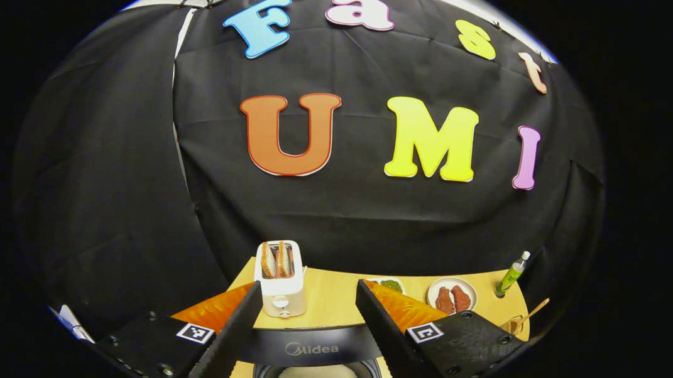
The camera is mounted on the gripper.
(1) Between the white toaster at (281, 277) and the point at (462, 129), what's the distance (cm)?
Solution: 73
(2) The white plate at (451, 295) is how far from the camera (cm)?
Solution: 48
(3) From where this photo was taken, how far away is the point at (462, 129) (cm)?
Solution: 54
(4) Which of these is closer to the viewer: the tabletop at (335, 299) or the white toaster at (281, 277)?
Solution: white toaster
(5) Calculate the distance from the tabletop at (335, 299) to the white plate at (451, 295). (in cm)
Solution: 38
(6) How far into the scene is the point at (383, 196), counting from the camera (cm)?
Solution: 64
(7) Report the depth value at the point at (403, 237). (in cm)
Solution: 67
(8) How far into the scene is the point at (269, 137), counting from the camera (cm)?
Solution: 60
